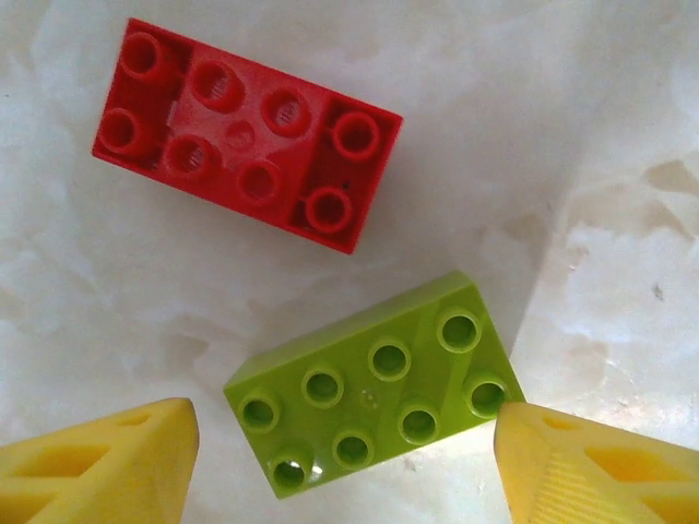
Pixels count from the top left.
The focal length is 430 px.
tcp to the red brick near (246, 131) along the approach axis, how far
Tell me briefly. Still 2.5 cm.
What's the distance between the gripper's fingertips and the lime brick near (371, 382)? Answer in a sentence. I'd put it at 1.1 cm.
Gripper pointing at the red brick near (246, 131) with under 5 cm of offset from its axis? No
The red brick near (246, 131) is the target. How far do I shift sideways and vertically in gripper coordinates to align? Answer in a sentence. Shift 2.1 cm left and 5.8 cm up.
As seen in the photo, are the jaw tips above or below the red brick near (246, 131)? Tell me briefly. The jaw tips appear below the red brick near (246, 131) in the photo.
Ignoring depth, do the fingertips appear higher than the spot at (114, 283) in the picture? No.
